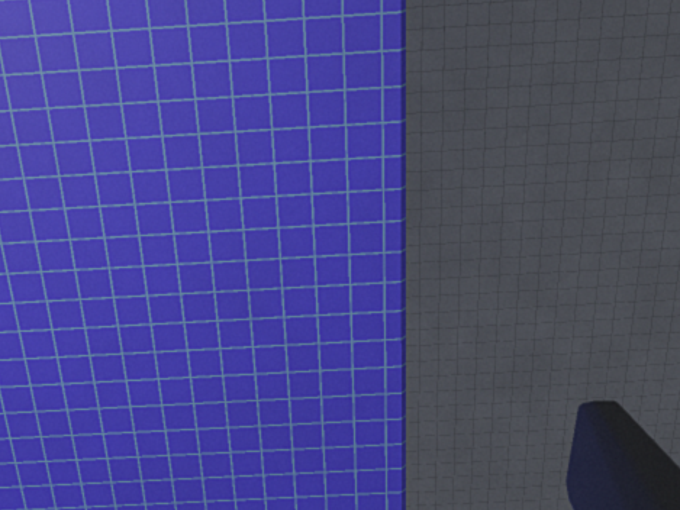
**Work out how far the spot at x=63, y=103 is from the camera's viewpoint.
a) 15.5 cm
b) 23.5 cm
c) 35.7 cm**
c) 35.7 cm

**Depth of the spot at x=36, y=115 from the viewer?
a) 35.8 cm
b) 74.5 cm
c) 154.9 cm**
a) 35.8 cm

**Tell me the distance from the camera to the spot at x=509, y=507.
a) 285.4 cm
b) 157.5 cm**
b) 157.5 cm

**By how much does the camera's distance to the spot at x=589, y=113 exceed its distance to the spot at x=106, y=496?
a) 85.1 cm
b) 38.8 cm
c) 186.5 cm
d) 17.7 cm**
a) 85.1 cm

